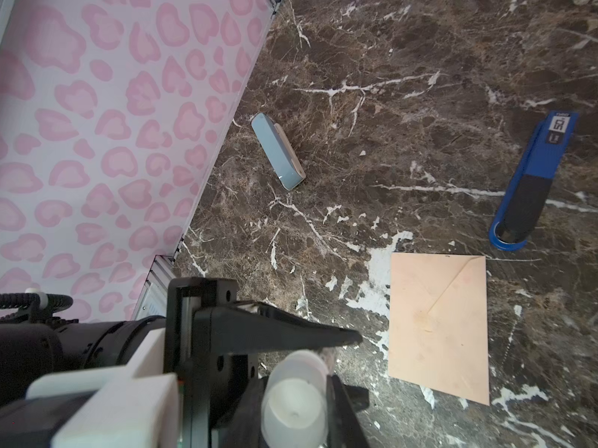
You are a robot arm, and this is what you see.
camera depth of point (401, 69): 422 millimeters
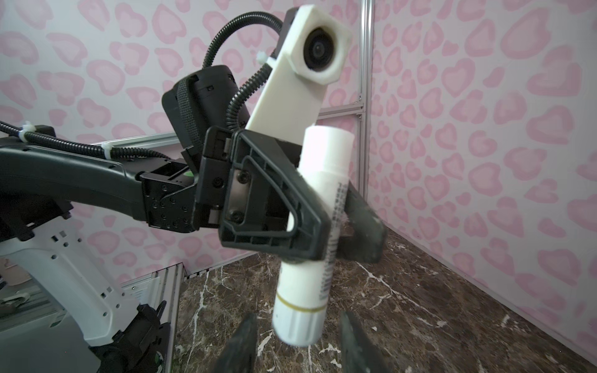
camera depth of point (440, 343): 417 millimeters
